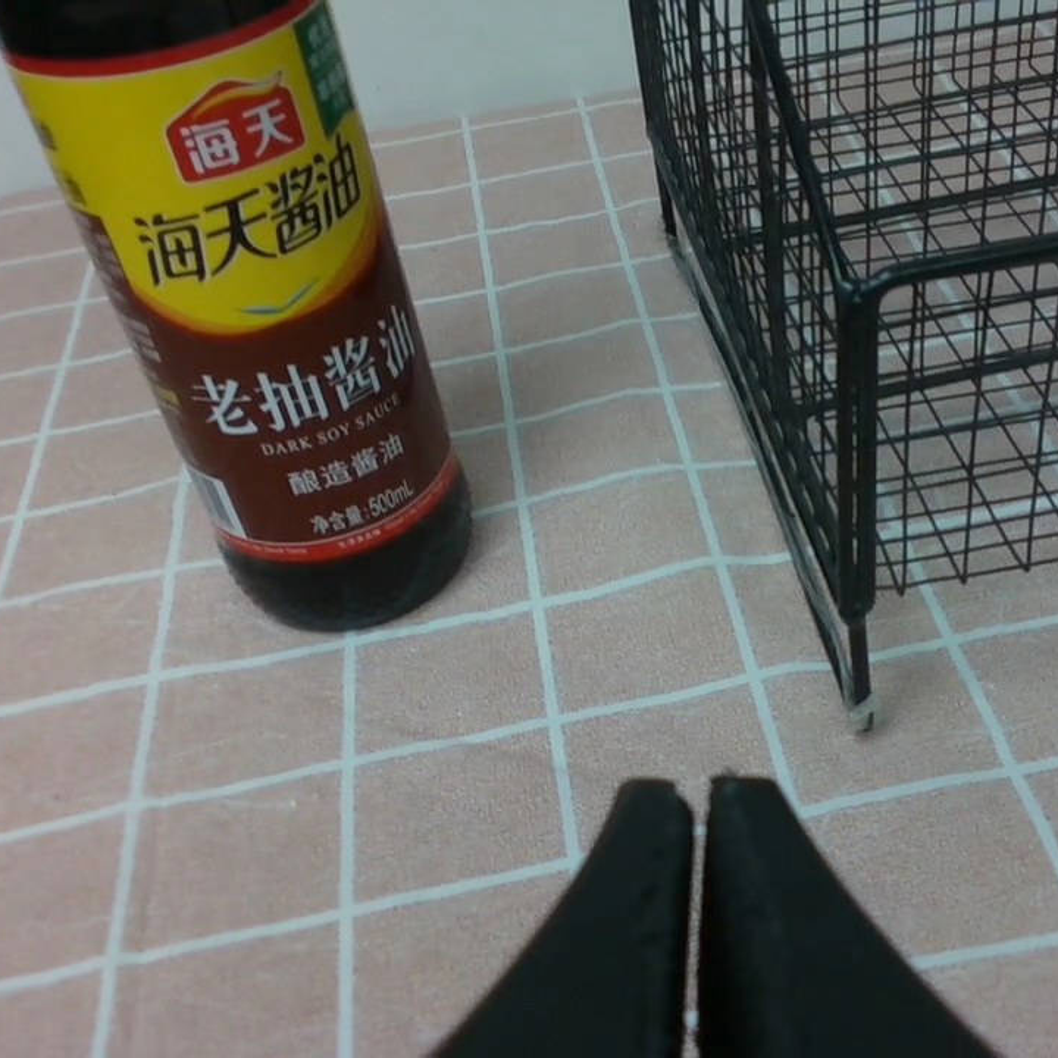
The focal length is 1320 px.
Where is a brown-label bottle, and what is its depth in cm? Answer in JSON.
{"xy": [190, 105], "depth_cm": 24.7}
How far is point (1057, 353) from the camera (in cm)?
30.1
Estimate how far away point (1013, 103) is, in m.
0.510
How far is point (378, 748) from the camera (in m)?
0.314
